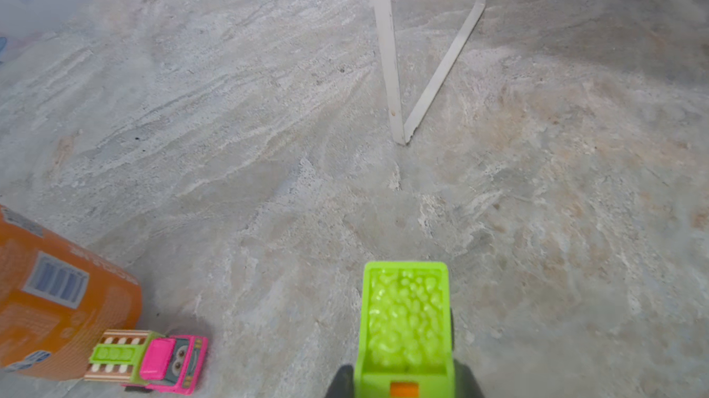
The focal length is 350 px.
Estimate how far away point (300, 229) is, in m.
0.265
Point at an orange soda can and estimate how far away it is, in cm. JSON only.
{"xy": [24, 298], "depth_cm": 16.6}
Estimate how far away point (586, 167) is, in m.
0.270
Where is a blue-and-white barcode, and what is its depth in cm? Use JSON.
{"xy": [56, 283], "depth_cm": 17.9}
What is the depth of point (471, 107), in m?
0.314
